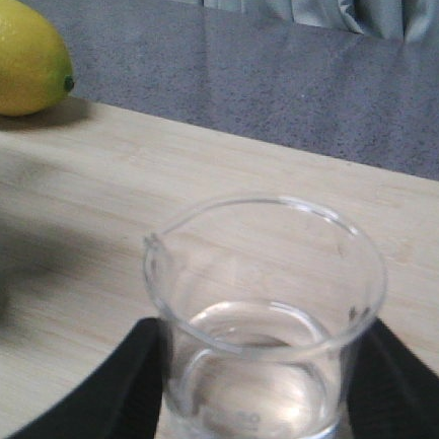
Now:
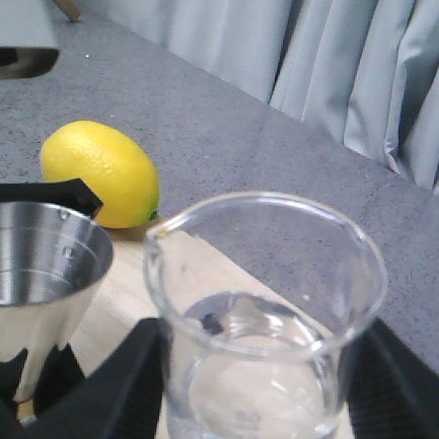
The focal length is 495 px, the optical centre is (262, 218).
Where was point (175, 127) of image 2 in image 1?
[98, 38]
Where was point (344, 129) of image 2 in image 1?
[290, 3]
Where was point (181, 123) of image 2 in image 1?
[105, 34]
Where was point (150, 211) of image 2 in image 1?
[62, 75]
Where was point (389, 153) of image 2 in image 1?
[346, 12]
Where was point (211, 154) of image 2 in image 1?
[144, 53]
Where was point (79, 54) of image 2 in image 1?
out of view
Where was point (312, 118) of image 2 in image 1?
[253, 1]
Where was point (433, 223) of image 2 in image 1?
[413, 64]
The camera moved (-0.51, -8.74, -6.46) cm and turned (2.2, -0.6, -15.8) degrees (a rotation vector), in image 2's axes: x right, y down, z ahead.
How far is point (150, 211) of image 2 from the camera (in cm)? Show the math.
In image 1: (62, 75)
Lens distortion: small
With the camera's turn undone = (62, 75) rotated by (-2.2, 0.6, 15.8) degrees = (113, 48)
Shift in y = 48 - 211 = -163 px
Pixels from centre = 48 - 218 = -170 px
Depth = (focal length * move down - pixels from centre * move ahead) / shift = (495 * (-8.74) - (-170) * (-6.46)) / (-163) = (-4326.3 - 1098.2) / (-163) = -5424.5 / (-163) = 33.3 cm
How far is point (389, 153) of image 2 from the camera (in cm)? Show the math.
In image 1: (346, 12)
Lens distortion: small
With the camera's turn undone = (346, 12) rotated by (-2.2, 0.6, 15.8) degrees = (400, 64)
Shift in y = 64 - 153 = -89 px
Pixels from centre = 64 - 218 = -154 px
Depth = (focal length * move down - pixels from centre * move ahead) / shift = (495 * (-8.74) - (-154) * (-6.46)) / (-89) = (-4326.3 - 994.84) / (-89) = -5321.14 / (-89) = 59.8 cm
